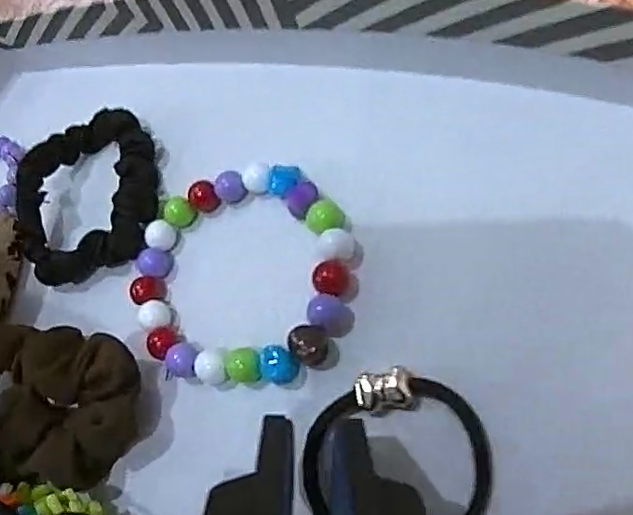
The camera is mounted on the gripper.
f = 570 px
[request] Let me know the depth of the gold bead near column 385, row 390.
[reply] 5.1 in.
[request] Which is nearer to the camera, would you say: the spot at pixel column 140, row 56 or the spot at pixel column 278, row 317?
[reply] The spot at pixel column 278, row 317.
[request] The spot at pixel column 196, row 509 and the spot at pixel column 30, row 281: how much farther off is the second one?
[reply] 2.1 in.
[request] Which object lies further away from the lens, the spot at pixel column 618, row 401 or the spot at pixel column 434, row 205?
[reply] The spot at pixel column 434, row 205.
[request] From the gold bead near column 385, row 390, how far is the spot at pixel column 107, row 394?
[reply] 2.8 in.
